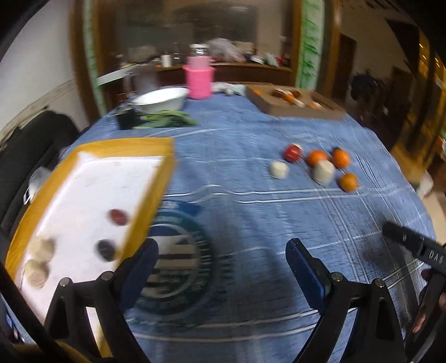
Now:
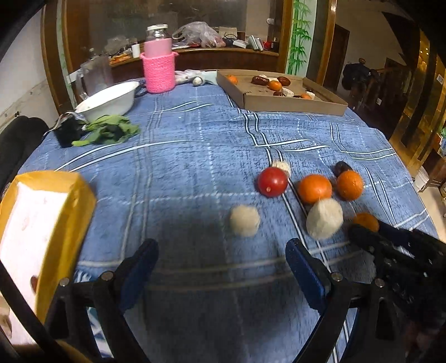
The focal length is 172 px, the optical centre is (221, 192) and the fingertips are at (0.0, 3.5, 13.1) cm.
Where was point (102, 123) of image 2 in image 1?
[166, 114]
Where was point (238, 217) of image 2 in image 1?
[276, 165]
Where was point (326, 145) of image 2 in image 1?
[326, 139]
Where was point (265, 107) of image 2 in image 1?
[282, 113]
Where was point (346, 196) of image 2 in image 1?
[338, 165]
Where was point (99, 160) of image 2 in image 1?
[175, 137]
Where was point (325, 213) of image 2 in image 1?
[324, 166]
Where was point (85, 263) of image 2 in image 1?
[177, 194]
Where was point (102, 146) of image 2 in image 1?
[171, 129]
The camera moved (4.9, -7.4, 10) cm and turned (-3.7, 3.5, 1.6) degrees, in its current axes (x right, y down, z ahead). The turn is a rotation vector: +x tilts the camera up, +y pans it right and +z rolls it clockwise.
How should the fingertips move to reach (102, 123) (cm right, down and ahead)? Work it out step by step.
Match in image 1: (166, 114)
Lens distortion: too large to triangulate
Depth ≈ 20.8 cm
Right of the camera ≈ -19.0 cm
Down from the camera ≈ -10.9 cm
Offset = (right, down, depth) - fingertips = (-19.0, -10.9, 20.8) - (0.0, 3.5, 13.1) = (-19.0, -14.4, 7.7) cm
Is that point where the fingertips would close? no
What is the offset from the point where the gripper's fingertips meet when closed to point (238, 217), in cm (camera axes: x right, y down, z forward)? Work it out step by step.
Match in image 1: (276, 165)
Lens distortion: small
Without the rotation = (276, 165) rotated by (3.7, -3.5, -1.6) degrees = (264, 153)
Parallax in y = 153 - 217 = -64 px
Pixels from centre = 153 - 192 = -39 px
Depth = (focal length * move down - pixels from centre * move ahead) / parallax = (172 * (-7.4) - (-39) * 10) / (-64) = (-1272.8 - (-390)) / (-64) = -882.8 / (-64) = 13.8 cm
Right of the camera = (x - centre x) * depth / focal length = (238 - 221) * 13.8 / 172 = 1.4 cm
Down from the camera = (y - centre y) * depth / focal length = (217 - 192) * 13.8 / 172 = 2.0 cm
Offset = (right, down, depth) - fingertips = (1.4, 2.0, 13.8) - (0.0, 3.5, 13.1) = (1.4, -1.5, 0.7) cm
Is that point where the fingertips would close? maybe
